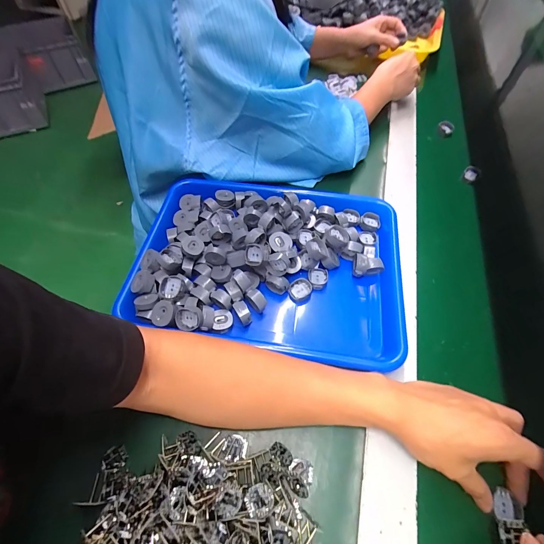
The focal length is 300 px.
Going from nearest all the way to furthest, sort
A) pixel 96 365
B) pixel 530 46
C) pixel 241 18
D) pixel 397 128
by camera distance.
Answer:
pixel 96 365 < pixel 241 18 < pixel 397 128 < pixel 530 46

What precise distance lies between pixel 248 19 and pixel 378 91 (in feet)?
0.908

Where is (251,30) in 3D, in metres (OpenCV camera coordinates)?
(-0.025, -0.293, 0.358)

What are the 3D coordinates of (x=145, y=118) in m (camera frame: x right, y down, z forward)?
(-0.188, -0.229, 0.438)

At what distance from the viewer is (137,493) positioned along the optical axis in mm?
259

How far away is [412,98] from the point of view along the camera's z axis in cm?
59.1

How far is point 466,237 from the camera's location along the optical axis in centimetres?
44.4

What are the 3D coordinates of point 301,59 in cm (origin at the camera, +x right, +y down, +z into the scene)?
(3.8, -27.3, 37.9)

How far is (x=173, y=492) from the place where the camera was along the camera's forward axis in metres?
0.253

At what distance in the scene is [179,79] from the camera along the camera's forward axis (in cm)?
38.3

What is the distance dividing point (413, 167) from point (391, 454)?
1.415ft

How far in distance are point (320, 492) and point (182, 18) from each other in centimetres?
51.3

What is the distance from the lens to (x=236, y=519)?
24.5cm

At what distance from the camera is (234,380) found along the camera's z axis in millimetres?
262

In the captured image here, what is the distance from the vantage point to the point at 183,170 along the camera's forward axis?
18.06 inches

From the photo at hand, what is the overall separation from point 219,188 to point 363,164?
253 mm

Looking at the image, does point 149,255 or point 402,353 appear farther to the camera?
point 149,255

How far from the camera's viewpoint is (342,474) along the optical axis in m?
0.283

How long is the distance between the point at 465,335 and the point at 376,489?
0.211 metres

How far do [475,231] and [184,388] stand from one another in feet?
1.507

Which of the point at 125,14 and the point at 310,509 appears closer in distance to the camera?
the point at 310,509

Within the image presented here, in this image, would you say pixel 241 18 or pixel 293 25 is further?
pixel 293 25

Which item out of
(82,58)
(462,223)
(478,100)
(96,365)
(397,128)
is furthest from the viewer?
(82,58)
